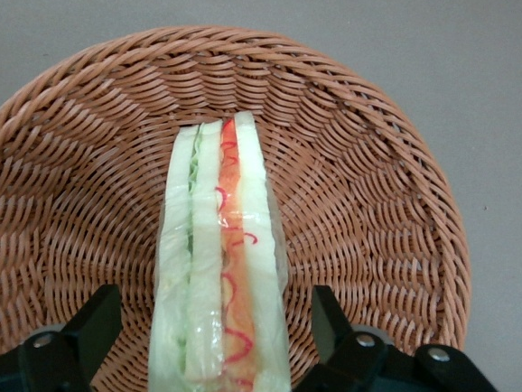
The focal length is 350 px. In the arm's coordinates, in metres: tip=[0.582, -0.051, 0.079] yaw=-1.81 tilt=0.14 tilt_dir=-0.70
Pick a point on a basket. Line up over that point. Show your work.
Basket: pixel (60, 187)
Going straight down, the gripper lands at: (218, 293)
Error right in the picture ≈ -0.099 m
Error up in the picture ≈ 0.048 m
Picture right, in the arm's axes = (cos(yaw), sin(yaw)) = (cos(-1.81), sin(-1.81)) = (-0.237, -0.972)
Picture up, in the arm's axes = (-sin(yaw), cos(yaw)) = (0.972, -0.237)
Move = error right * picture right + error up * picture up = -0.099 * (-0.237, -0.972) + 0.048 * (0.972, -0.237) = (0.070, 0.085) m
Goal = tip + move = (0.582, -0.051) + (0.070, 0.085) = (0.652, 0.034) m
Length of the move = sqrt(0.070^2 + 0.085^2) = 0.110 m
Lined up before moving (within 0.02 m)? 0.110 >= 0.02, so no
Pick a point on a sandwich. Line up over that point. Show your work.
Sandwich: pixel (220, 263)
Going straight down, the gripper lands at: (218, 293)
Error right in the picture ≈ 0.002 m
Error up in the picture ≈ 0.022 m
Picture right, in the arm's axes = (cos(yaw), sin(yaw)) = (cos(-1.81), sin(-1.81)) = (-0.237, -0.972)
Picture up, in the arm's axes = (-sin(yaw), cos(yaw)) = (0.972, -0.237)
Move = error right * picture right + error up * picture up = 0.002 * (-0.237, -0.972) + 0.022 * (0.972, -0.237) = (0.021, -0.007) m
Goal = tip + move = (0.582, -0.051) + (0.021, -0.007) = (0.603, -0.058) m
Length of the move = sqrt(0.021^2 + (-0.007)^2) = 0.022 m
Lined up before moving (within 0.02 m)? 0.022 >= 0.02, so no
